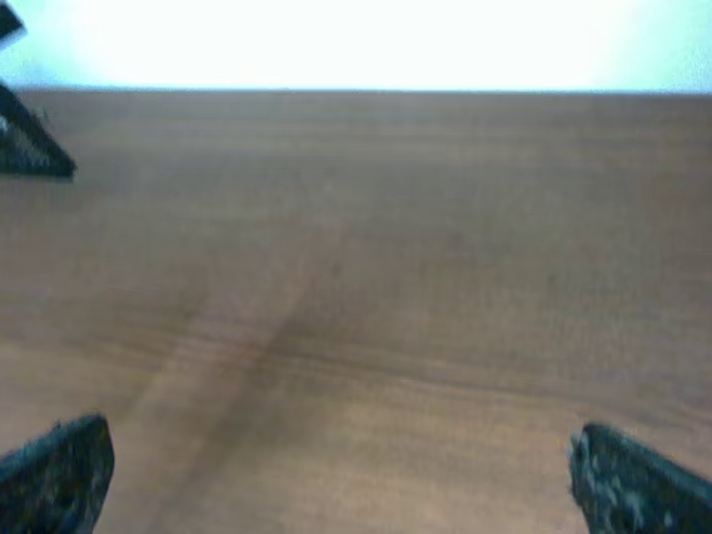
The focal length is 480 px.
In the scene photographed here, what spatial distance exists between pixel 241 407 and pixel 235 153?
0.325m

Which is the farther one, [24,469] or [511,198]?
[511,198]

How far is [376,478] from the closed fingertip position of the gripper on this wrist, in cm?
24.8

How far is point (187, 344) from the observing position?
399 mm

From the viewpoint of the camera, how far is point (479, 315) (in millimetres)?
394

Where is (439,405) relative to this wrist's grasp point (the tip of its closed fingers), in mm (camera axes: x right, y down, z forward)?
(62, 65, 253)

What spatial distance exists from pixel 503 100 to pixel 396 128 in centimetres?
14.1

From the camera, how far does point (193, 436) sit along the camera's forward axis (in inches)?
13.66

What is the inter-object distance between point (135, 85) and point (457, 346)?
0.618 metres

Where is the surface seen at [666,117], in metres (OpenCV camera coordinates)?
(0.350, -0.168, 0.545)

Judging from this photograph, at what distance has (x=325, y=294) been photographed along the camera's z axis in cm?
42.1

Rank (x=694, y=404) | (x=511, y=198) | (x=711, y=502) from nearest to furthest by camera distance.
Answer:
(x=711, y=502) → (x=694, y=404) → (x=511, y=198)

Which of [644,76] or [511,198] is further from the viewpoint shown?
[644,76]

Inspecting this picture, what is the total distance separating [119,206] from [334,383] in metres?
0.330

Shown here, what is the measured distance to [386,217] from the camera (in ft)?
1.568

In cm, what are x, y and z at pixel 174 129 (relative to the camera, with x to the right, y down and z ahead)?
(-23.5, -17.8, 61.7)

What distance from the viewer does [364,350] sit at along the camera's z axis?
382 millimetres

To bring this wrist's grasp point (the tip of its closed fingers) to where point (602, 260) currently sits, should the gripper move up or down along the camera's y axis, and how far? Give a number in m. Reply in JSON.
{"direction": "up", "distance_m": 0.041}

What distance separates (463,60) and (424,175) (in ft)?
0.604

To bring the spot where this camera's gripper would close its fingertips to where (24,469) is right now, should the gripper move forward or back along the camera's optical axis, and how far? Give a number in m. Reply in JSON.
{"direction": "back", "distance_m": 0.026}

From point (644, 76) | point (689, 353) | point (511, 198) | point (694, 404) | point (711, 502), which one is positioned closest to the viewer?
point (711, 502)

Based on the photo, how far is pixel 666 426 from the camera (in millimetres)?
325

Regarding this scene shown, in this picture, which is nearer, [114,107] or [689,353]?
[689,353]

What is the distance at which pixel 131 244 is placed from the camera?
19.10 inches

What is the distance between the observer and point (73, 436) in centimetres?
8.1

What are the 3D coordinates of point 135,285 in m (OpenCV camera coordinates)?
(-0.207, 0.017, 0.448)

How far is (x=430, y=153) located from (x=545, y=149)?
0.123 metres
